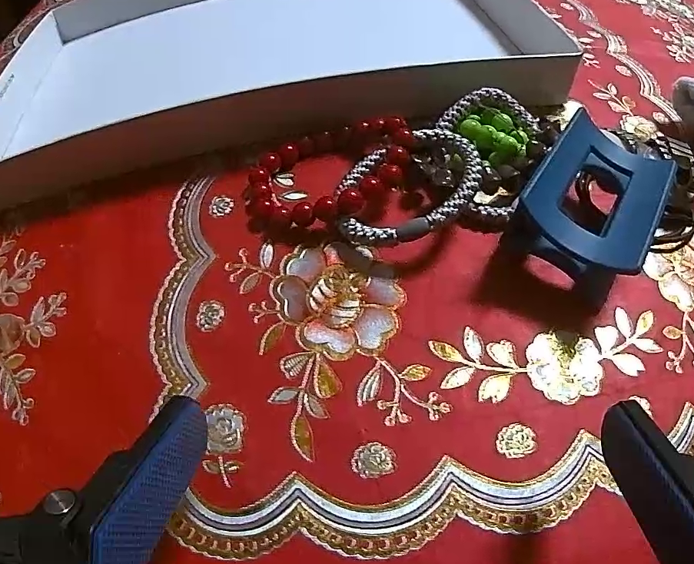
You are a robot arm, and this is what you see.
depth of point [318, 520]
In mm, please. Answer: 127 mm
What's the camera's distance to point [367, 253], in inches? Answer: 7.0 in
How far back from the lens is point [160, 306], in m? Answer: 0.171 m
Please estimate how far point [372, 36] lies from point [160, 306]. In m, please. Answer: 0.206 m
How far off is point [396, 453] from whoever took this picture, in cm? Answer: 13.7 cm
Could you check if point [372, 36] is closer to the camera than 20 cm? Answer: No
